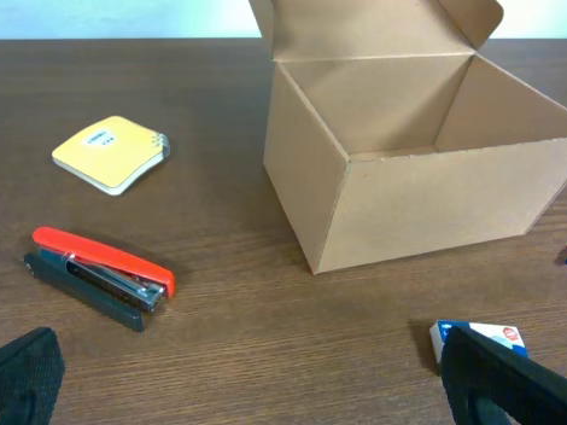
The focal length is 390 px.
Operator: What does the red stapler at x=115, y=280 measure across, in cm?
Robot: ~3.8 cm
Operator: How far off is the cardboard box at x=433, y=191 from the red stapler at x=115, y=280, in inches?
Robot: ~8.4 in
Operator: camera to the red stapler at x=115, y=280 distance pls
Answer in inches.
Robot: ~9.8 in
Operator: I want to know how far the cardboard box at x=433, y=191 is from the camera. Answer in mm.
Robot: ~253 mm
